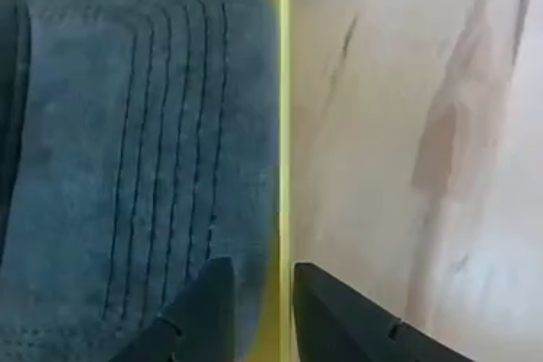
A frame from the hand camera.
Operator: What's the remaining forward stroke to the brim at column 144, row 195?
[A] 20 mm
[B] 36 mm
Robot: [A] 20 mm
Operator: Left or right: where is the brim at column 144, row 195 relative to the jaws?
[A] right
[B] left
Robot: [B] left
